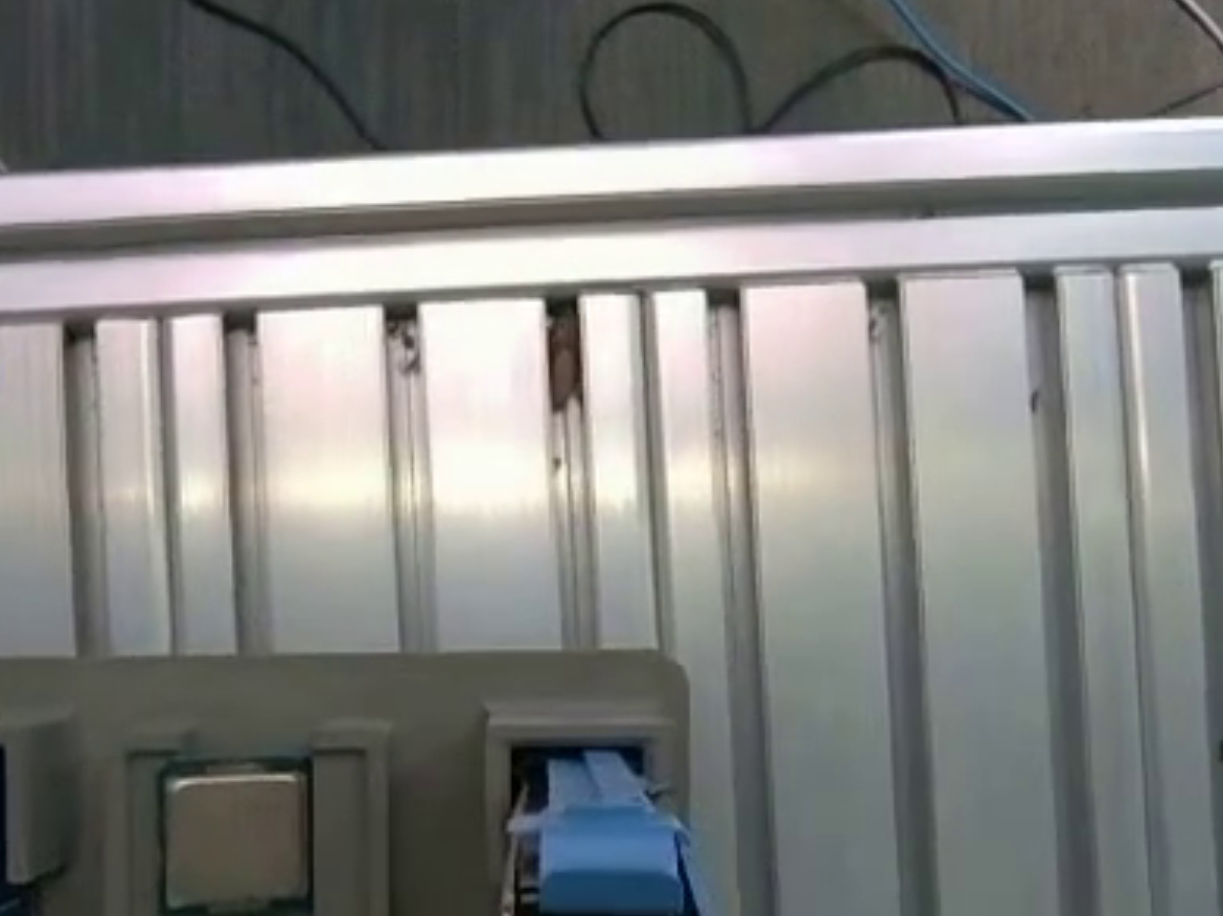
Would the centre of the photo get closer to the small square chip at pixel (233, 842) if the small square chip at pixel (233, 842) were nudged slightly leftward?
no
Suppose the image is cut down the middle and the two halves trade places. Would the small square chip at pixel (233, 842) then sit in the left-hand half?
no
